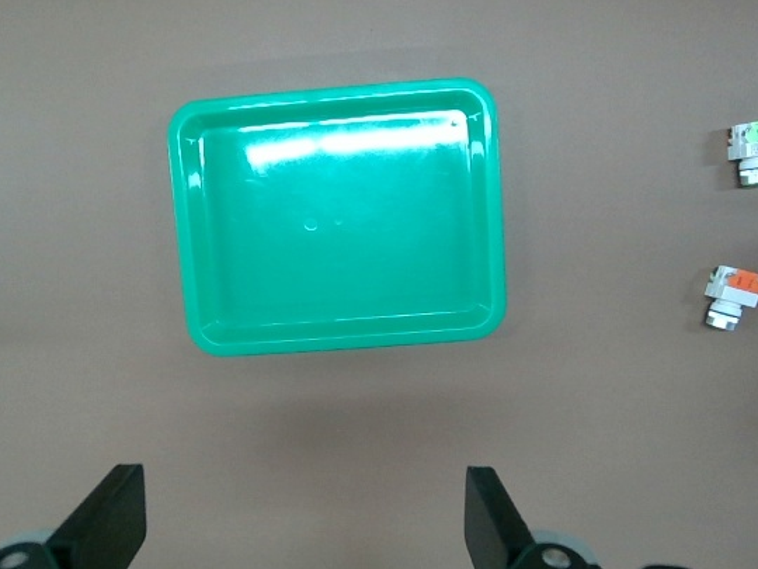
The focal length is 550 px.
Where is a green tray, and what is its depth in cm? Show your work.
Position in the image: (338, 211)
Edges: (178, 230), (500, 206)
Span in pixels = sqrt((500 - 178)**2 + (230 - 206)**2) = 323 px
Physical span ~ 32.9 cm
Distance = focal length * physical span / span in pixels = 550 * 32.9 / 323 = 56.0 cm
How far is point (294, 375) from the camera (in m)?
0.600
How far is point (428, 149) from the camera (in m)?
0.570
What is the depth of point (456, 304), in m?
0.586
